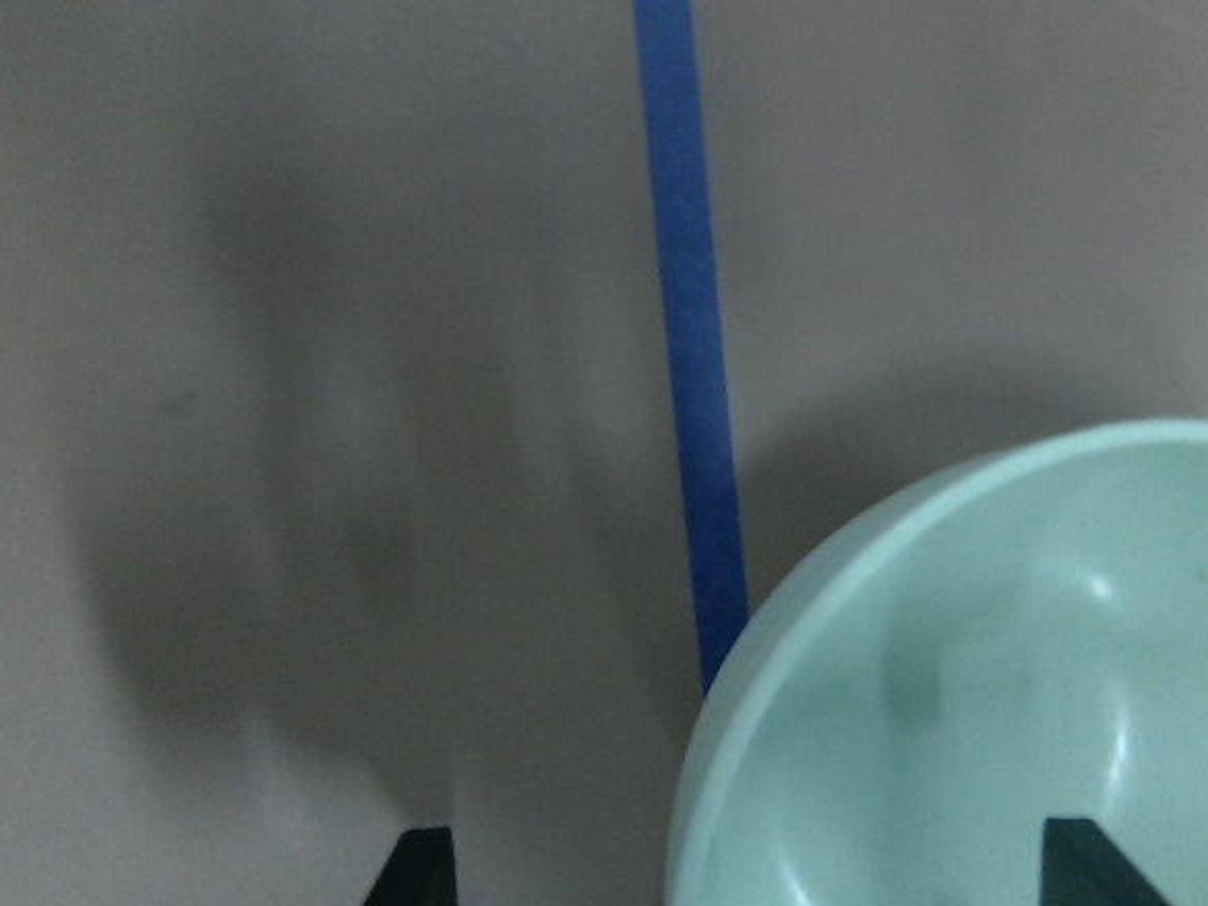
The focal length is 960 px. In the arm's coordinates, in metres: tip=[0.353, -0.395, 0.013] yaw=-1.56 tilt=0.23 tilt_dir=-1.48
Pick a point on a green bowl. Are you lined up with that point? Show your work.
Green bowl: at (1072, 625)
Spot straight below the gripper: (742, 844)
Offset right in the picture ≈ 0.064 m
Offset up in the picture ≈ 0.031 m
Picture right, in the arm's axes = (cos(yaw), sin(yaw)) = (cos(-1.56), sin(-1.56)) = (0.011, -1.000)
Picture up, in the arm's axes = (-sin(yaw), cos(yaw)) = (1.000, 0.011)
Move = offset right · picture right + offset up · picture up = 0.064 · (0.011, -1.000) + 0.031 · (1.000, 0.011) = (0.032, -0.064) m
Target = tip + move = (0.353, -0.395) + (0.032, -0.064) = (0.385, -0.459) m
Distance to move = √(0.032² + (-0.064)²) = 0.072 m
Lined up (within 0.02 m)? 0.072 ≥ 0.02, so no
